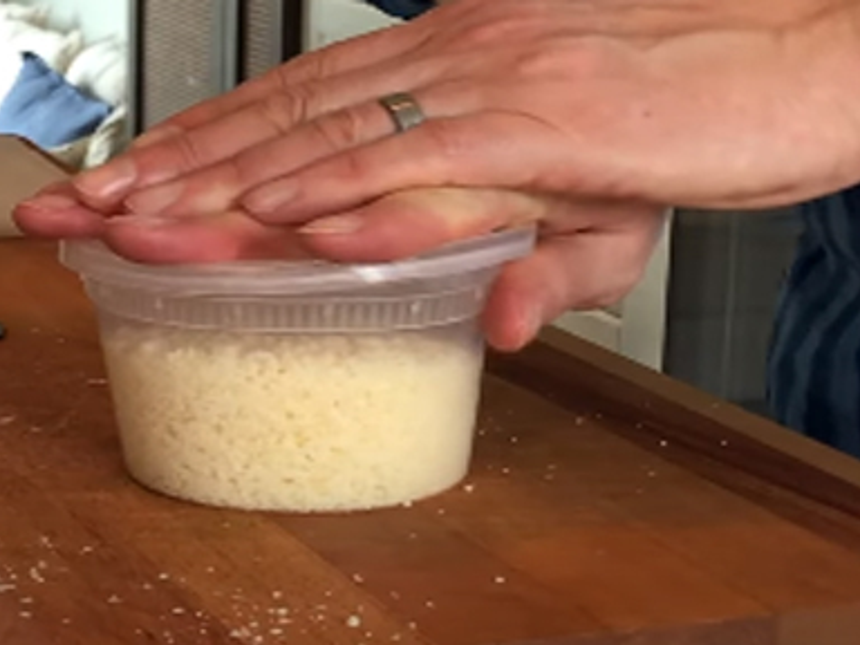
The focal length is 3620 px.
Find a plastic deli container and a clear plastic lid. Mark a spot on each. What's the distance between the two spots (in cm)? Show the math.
Plastic deli container: at (294, 372), depth ≈ 93.5 cm
Clear plastic lid: at (303, 272), depth ≈ 91.9 cm
Offset across the image ≈ 2.6 cm
Depth offset = 93.5 − 91.9 = 1.6 cm
Distance = √(offset across the image² + depth offset²) = √(2.6² + 1.6²) = 3.1 cm
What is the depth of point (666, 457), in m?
1.002
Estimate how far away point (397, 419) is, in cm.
94.9
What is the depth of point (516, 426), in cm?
103.5
